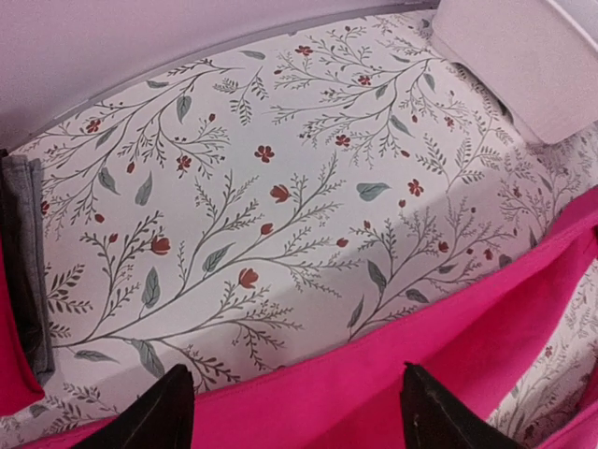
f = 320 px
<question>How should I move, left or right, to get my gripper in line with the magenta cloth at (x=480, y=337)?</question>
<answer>right</answer>
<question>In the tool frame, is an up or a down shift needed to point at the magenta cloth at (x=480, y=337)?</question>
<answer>down</answer>
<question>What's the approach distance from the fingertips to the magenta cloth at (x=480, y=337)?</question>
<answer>around 10.5 centimeters</answer>
